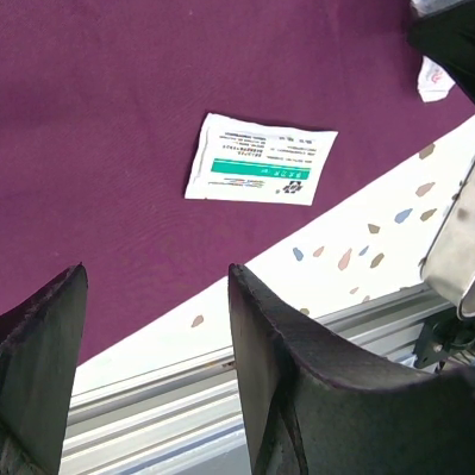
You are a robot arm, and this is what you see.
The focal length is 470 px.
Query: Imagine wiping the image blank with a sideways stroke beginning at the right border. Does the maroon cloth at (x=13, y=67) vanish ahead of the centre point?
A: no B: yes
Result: A
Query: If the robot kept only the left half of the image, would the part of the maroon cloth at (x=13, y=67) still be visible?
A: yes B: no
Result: A
